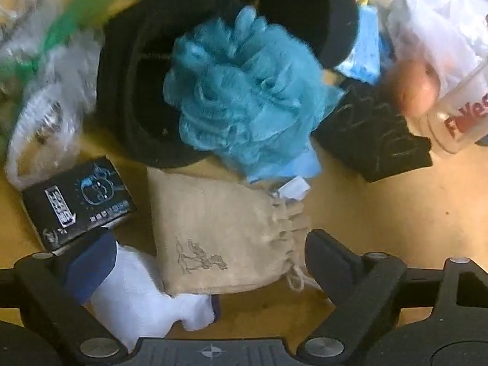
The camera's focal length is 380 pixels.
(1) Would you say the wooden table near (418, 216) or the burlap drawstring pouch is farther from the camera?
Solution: wooden table
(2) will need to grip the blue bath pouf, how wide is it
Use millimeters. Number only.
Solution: 124
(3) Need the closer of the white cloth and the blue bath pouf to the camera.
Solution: white cloth
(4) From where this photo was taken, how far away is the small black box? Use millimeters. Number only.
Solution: 246
